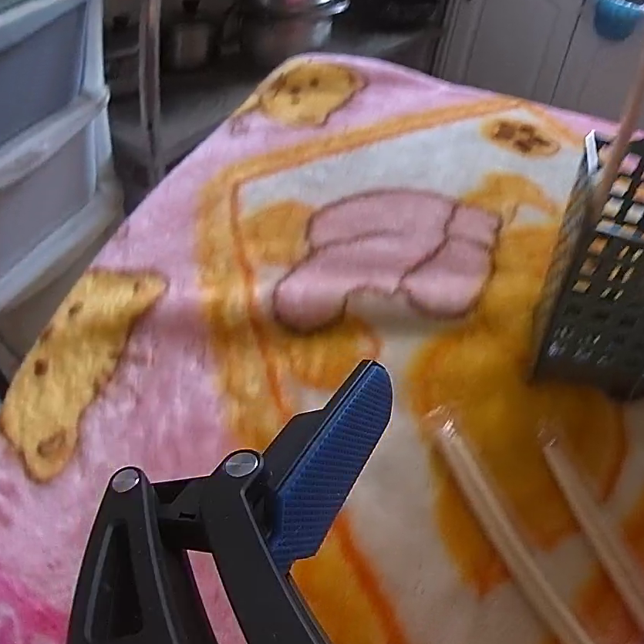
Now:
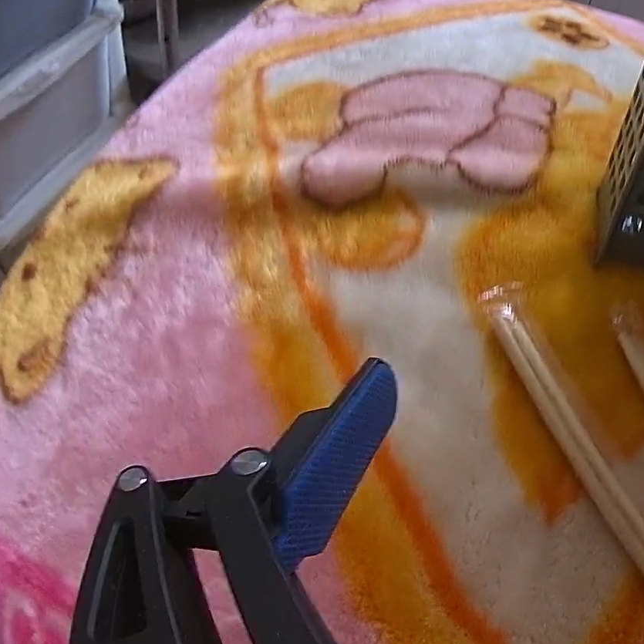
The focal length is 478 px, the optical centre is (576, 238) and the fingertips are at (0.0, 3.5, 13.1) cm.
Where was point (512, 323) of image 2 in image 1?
[452, 438]
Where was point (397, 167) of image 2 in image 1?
[355, 296]
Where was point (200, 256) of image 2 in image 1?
[192, 370]
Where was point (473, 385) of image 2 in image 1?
[420, 487]
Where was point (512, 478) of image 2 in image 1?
[451, 562]
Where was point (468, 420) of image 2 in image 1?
[416, 516]
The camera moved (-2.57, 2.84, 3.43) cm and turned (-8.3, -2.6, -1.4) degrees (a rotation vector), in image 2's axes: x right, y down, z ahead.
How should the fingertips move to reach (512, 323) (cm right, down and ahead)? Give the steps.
Match in image 1: (452, 438)
Lens distortion: too large to triangulate
Depth by eye: about 19.0 cm
Right of the camera = (x - centre x) * depth / focal length = (512 - 576) * 19.0 / 478 = -2.5 cm
Down from the camera = (y - centre y) * depth / focal length = (323 - 238) * 19.0 / 478 = 3.4 cm
Offset = (right, down, depth) - fingertips = (-2.5, 3.4, 19.0) - (0.0, 3.5, 13.1) = (-2.5, -0.1, 5.9) cm
If I closed now, would that point be between the fingertips? no
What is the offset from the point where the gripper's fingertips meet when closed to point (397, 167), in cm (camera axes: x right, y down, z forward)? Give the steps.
Match in image 1: (355, 296)
Lens distortion: too large to triangulate
Depth by eye: about 22.6 cm
Right of the camera: about -9.0 cm
Down from the camera: about -3.6 cm
Offset = (right, down, depth) - fingertips = (-9.0, -3.6, 22.6) - (0.0, 3.5, 13.1) = (-9.0, -7.1, 9.5) cm
If I closed now, would that point be between the fingertips? no
